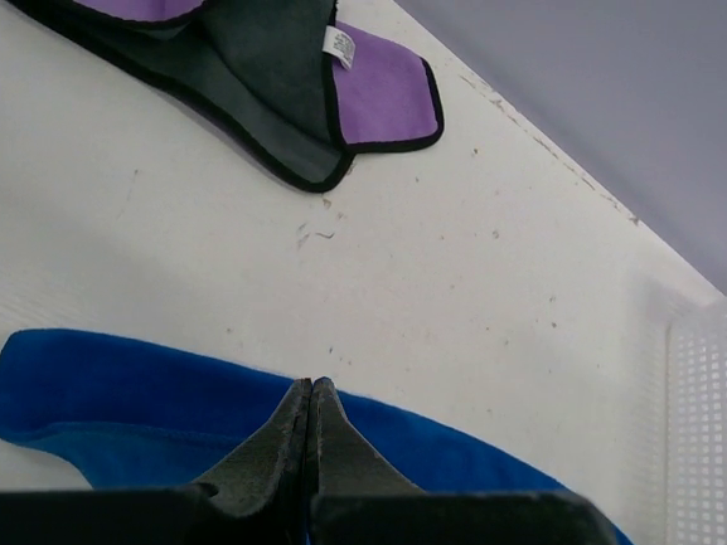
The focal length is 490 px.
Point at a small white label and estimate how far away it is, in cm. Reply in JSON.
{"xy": [338, 43], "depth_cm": 40.2}
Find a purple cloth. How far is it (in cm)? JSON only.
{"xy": [386, 95], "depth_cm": 43.6}
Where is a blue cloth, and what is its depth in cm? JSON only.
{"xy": [141, 414], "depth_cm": 29.8}
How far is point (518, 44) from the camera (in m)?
0.485
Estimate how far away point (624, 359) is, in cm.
52.5
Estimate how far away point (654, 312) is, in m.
0.569
